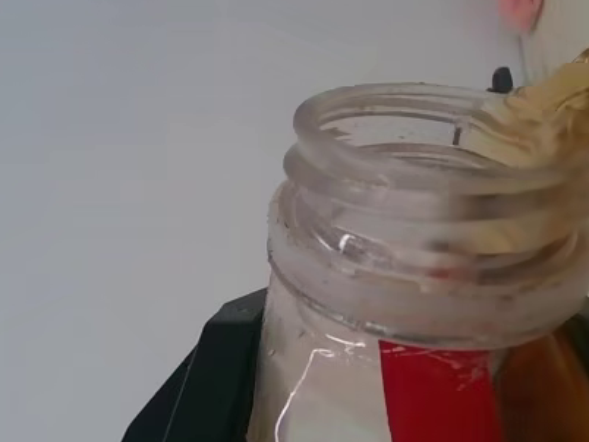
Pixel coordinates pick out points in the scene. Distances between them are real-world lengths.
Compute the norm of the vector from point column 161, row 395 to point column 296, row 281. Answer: 0.022 metres.
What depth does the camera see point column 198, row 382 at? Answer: 0.068 metres.
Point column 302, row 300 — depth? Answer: 0.068 metres.
